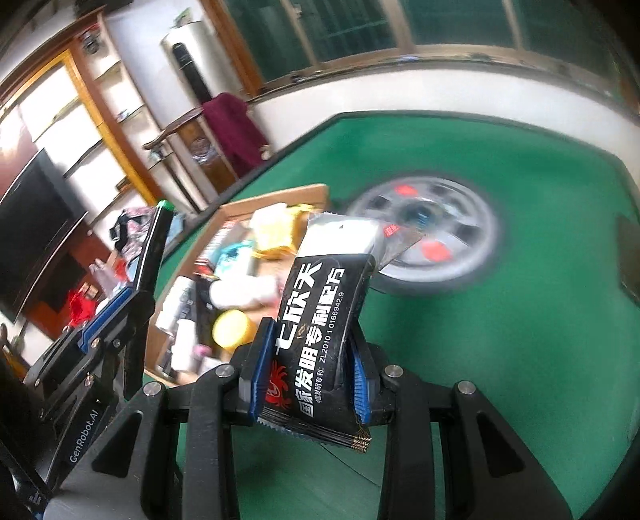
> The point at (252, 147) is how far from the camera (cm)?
107.9
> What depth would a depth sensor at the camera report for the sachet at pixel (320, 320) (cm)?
9.9
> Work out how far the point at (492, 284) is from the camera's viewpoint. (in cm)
18.5
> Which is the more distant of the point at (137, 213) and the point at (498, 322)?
point at (137, 213)
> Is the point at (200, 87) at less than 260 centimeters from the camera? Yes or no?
Yes.
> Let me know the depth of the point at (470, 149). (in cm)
33.8
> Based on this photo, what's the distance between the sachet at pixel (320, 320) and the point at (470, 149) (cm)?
43.9
